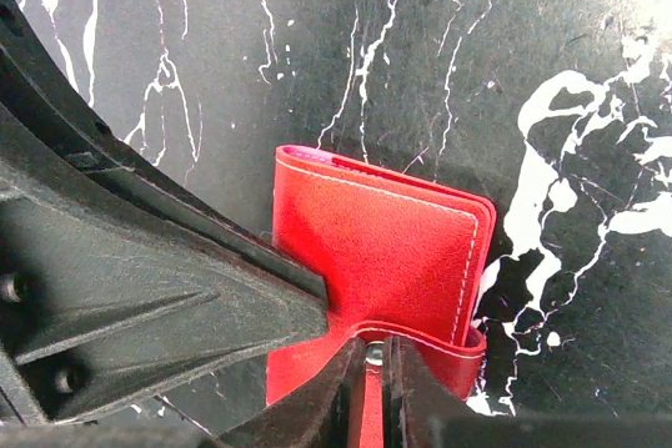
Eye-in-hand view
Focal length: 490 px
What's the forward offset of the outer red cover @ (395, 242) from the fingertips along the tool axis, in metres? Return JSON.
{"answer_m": 0.021}
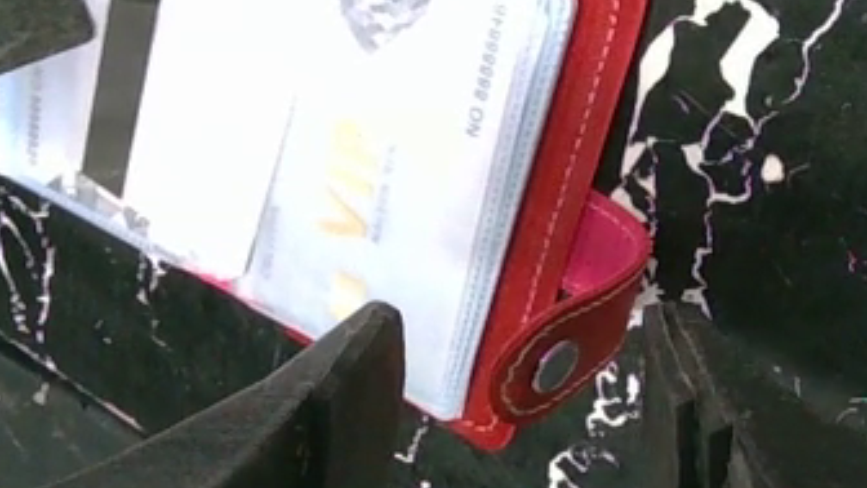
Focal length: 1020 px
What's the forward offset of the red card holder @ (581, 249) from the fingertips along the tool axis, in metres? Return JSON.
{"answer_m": 0.030}
